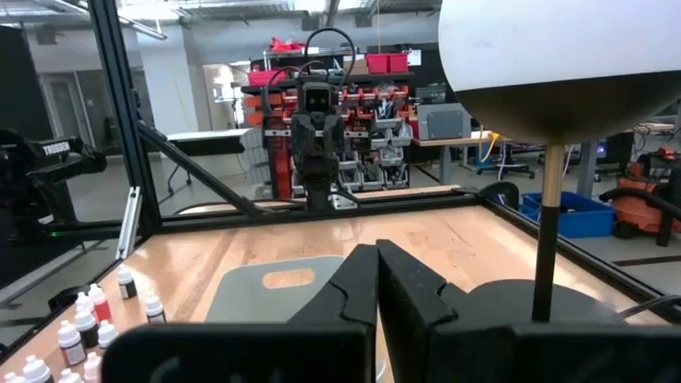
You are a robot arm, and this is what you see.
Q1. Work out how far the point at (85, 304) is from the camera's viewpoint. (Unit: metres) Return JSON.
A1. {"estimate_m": 0.41}

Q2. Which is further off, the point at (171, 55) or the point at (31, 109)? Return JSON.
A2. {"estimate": "point at (171, 55)"}

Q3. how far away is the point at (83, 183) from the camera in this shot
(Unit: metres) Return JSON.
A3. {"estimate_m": 3.85}

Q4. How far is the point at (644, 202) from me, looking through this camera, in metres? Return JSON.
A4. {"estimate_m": 2.32}

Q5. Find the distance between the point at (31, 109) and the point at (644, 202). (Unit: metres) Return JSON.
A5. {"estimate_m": 4.20}

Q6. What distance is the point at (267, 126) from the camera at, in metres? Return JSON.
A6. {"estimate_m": 2.45}

